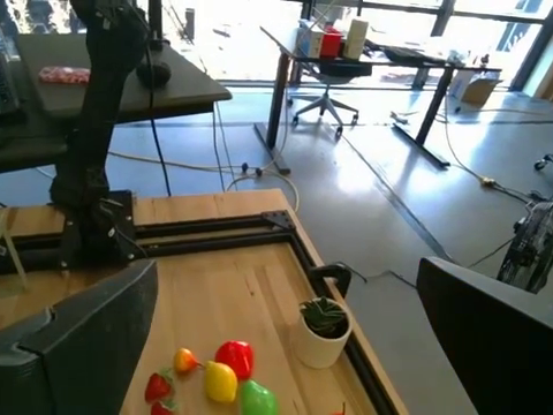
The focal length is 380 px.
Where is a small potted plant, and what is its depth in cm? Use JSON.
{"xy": [323, 330], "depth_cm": 52.9}
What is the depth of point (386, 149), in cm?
317.0
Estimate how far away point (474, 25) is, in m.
4.112
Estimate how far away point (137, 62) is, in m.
0.543
